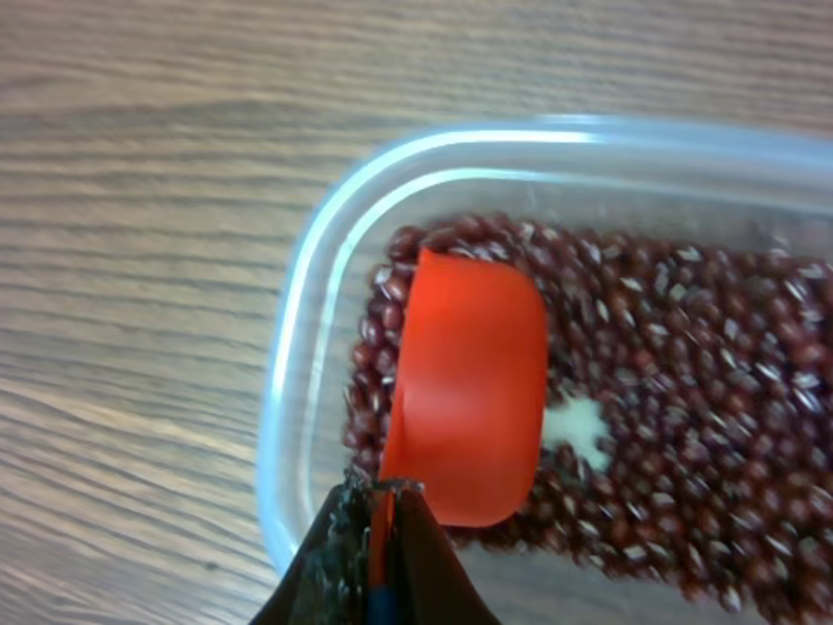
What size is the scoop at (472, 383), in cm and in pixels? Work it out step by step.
True span ≈ 6.1 cm
Endpoints: (449, 523), (493, 264)
Apparent span = √((493 − 449)² + (523 − 264)²) = 263 px
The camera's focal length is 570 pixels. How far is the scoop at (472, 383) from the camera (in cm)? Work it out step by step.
Depth = focal length × true span ÷ apparent span = 570 × 6.1 ÷ 263 = 13.2 cm
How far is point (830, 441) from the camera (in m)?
0.134
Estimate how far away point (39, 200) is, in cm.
21.4
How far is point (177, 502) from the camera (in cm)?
19.9
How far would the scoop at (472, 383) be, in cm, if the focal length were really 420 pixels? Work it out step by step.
Depth = focal length × true span ÷ apparent span = 420 × 6.1 ÷ 263 = 9.7 cm
